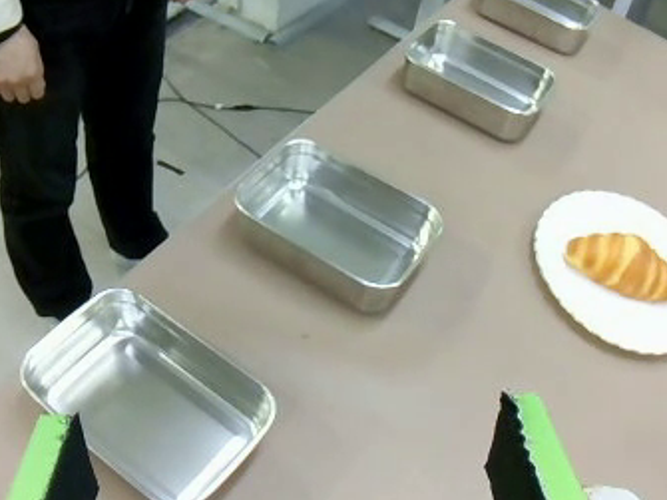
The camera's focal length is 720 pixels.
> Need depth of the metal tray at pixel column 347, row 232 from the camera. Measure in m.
0.723
